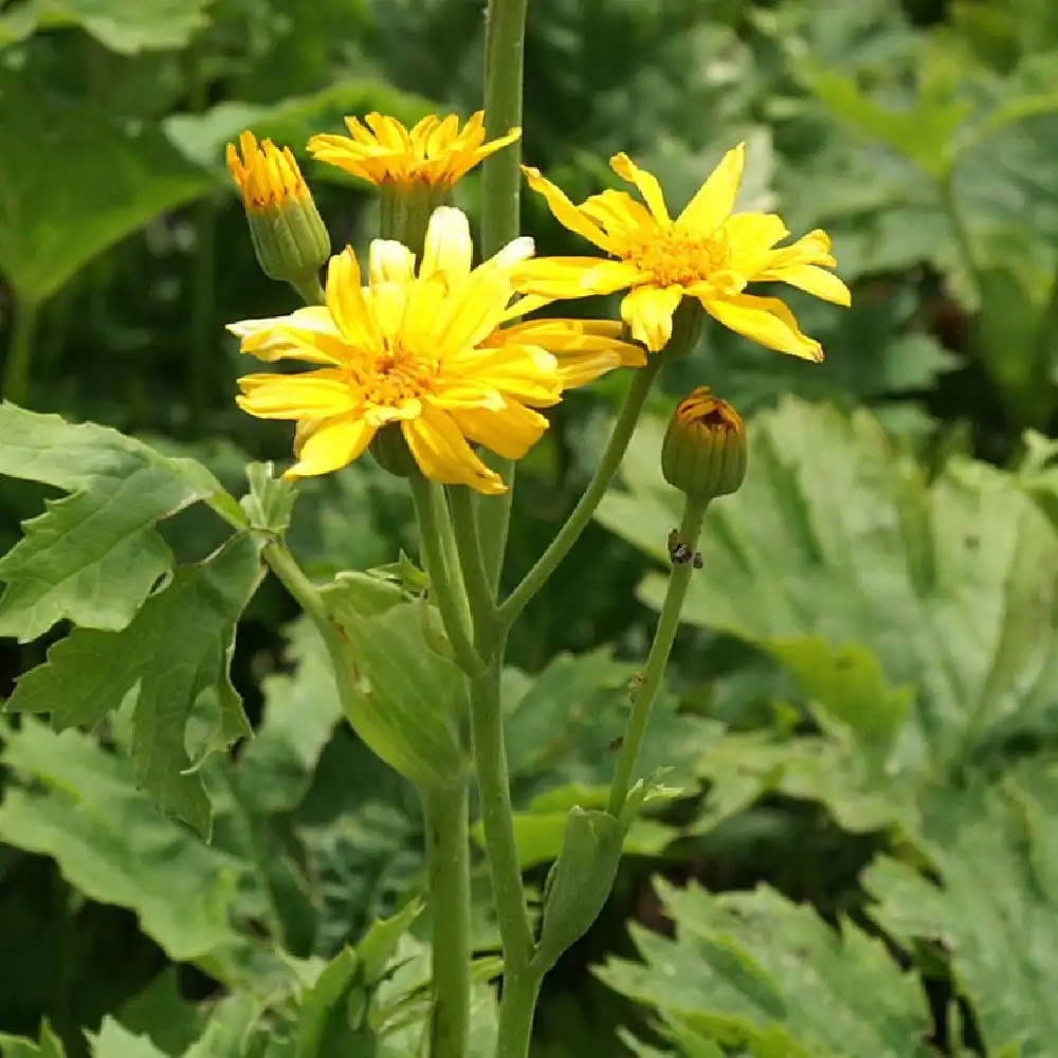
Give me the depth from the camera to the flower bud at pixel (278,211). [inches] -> I'd estimate 17 in.
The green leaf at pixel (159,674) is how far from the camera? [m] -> It's roughly 0.44 m from the lens.
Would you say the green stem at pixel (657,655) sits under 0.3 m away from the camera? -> no
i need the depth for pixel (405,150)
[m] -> Somewhere near 0.43 m.
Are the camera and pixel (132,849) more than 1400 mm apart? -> no
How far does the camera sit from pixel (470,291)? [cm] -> Somewhere near 40 cm.
